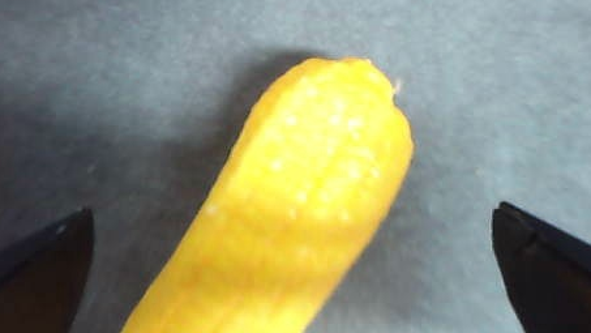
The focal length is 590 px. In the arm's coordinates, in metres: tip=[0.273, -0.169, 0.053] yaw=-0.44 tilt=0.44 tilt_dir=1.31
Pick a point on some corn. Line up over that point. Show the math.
Corn: at (274, 263)
Where the gripper would land: (295, 224)
Offset right in the picture ~ -0.005 m
Offset up in the picture ~ -0.009 m
Picture right, in the arm's axes = (cos(yaw), sin(yaw)) = (cos(-0.44), sin(-0.44)) = (0.905, -0.426)
Picture up, in the arm's axes = (-sin(yaw), cos(yaw)) = (0.426, 0.905)
Move = offset right * picture right + offset up * picture up = -0.005 * (0.905, -0.426) + (-0.009) * (0.426, 0.905) = (-0.008, -0.006) m
Target = tip + move = (0.273, -0.169) + (-0.008, -0.006) = (0.265, -0.175) m
Length of the move = sqrt((-0.008)**2 + (-0.006)**2) = 0.010 m
Lined up before the move (within 0.02 m)? 0.010 < 0.02, so yes
